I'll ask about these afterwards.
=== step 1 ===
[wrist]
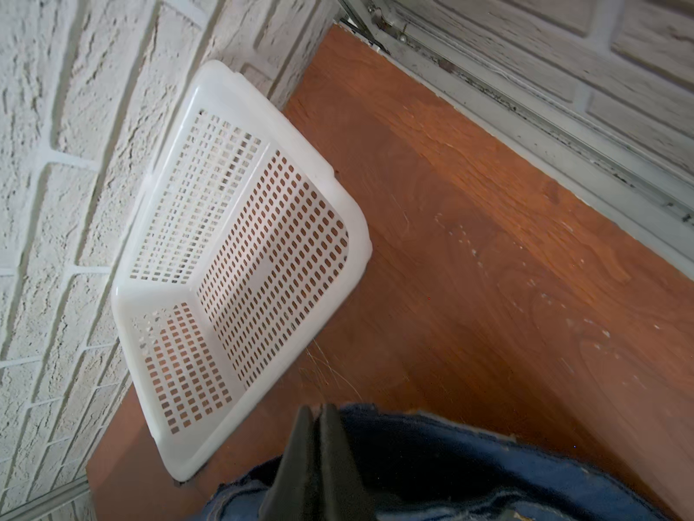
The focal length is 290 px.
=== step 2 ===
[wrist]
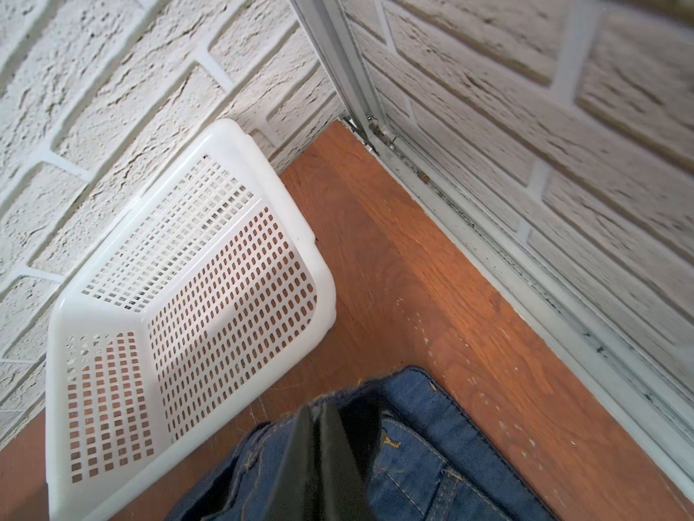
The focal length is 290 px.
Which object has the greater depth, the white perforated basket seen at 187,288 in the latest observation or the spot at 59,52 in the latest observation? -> white perforated basket seen at 187,288 in the latest observation
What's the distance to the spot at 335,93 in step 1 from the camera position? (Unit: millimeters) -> 319
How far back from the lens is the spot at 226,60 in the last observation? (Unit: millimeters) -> 285
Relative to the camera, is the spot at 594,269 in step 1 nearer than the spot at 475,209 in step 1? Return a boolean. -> True
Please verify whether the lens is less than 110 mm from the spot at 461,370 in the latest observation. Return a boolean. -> False
